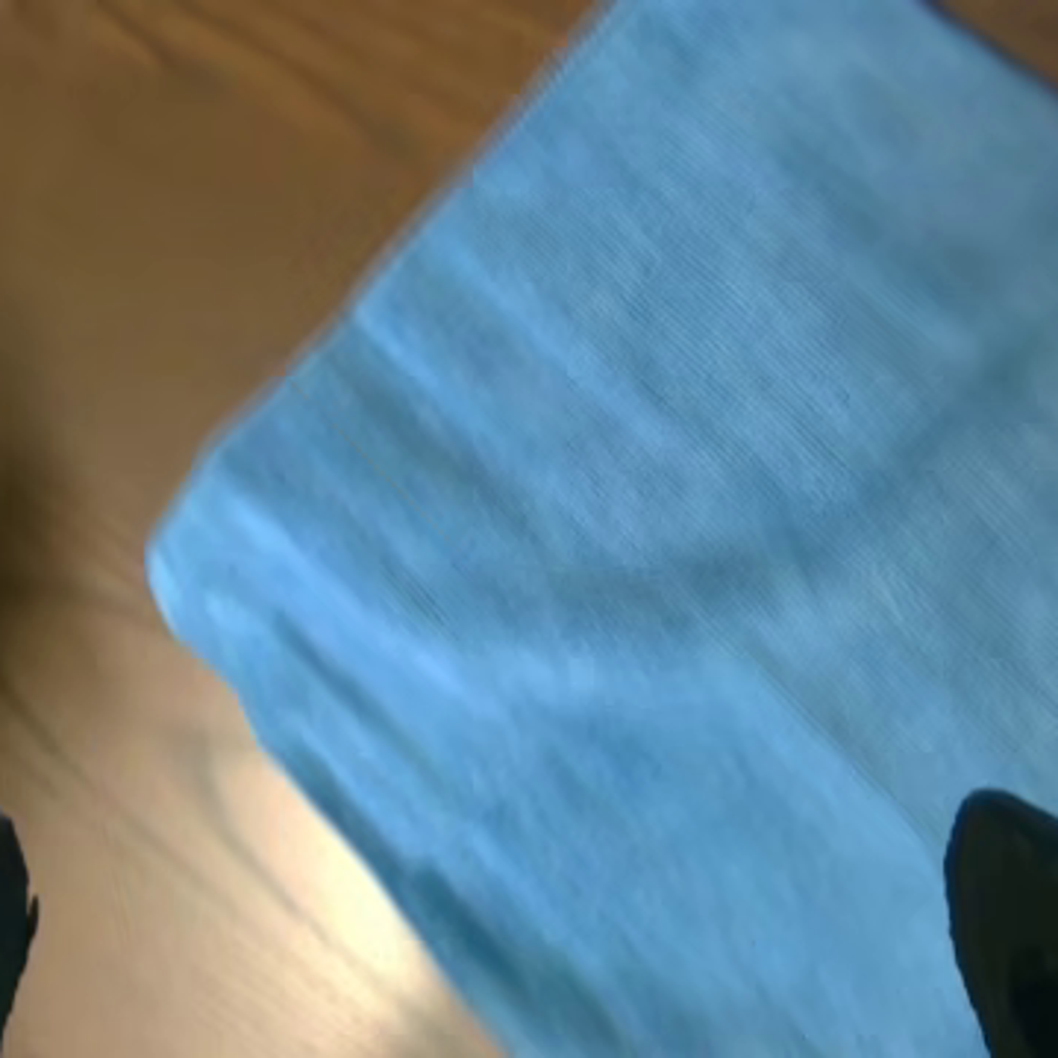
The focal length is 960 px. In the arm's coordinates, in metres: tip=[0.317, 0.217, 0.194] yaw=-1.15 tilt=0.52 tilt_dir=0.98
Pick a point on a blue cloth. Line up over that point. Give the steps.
Blue cloth: at (815, 486)
Going straight down, the gripper lands at: (664, 645)
Error right in the picture: about 0.044 m
Error up in the picture: about 0.048 m
Picture right, in the arm's axes = (cos(yaw), sin(yaw)) = (cos(-1.15), sin(-1.15)) = (0.408, -0.913)
Picture up, in the arm's axes = (-sin(yaw), cos(yaw)) = (0.913, 0.408)
Move = error right * picture right + error up * picture up = 0.044 * (0.408, -0.913) + 0.048 * (0.913, 0.408) = (0.062, -0.021) m
New position = tip + move = (0.317, 0.217) + (0.062, -0.021) = (0.379, 0.196) m
Length of the move = sqrt(0.062^2 + (-0.021)^2) = 0.065 m
Already lined up (within 0.02 m)? 0.065 >= 0.02, so no
